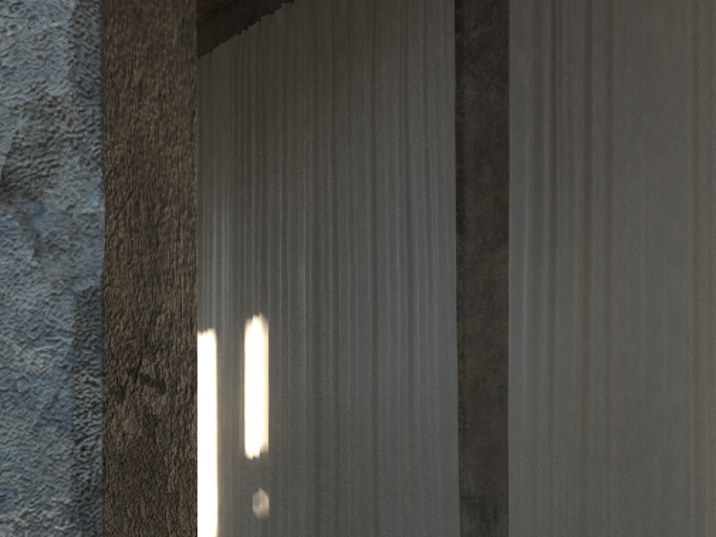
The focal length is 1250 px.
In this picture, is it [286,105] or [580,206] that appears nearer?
[580,206]

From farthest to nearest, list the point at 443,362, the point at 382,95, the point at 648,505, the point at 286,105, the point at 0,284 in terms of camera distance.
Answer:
1. the point at 286,105
2. the point at 382,95
3. the point at 443,362
4. the point at 648,505
5. the point at 0,284

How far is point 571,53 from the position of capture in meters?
13.7

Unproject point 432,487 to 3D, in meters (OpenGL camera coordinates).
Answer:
(0.87, -2.56, -14.66)

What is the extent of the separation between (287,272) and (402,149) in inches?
114

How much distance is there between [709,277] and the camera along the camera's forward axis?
11681 mm

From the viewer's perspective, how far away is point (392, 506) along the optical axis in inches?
598

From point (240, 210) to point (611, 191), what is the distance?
7.50 m

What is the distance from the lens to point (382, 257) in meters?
16.1

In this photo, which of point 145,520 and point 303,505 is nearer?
point 145,520

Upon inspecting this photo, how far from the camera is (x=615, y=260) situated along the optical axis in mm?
12752

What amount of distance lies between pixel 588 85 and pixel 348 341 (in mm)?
4824

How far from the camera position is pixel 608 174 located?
13.0m

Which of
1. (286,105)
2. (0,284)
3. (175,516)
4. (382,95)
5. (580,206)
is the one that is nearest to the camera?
(0,284)

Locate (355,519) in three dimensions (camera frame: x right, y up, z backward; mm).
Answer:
(-50, -3177, -15857)

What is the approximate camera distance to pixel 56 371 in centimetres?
114

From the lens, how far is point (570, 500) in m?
12.8

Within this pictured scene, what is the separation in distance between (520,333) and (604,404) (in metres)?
1.59

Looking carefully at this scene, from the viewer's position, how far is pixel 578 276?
13052 mm

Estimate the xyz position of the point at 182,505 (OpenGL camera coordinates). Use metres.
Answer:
(-0.19, -0.25, -1.35)

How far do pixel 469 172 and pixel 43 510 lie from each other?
14147 millimetres

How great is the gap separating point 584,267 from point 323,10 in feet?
21.2

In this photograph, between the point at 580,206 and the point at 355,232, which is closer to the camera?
the point at 580,206
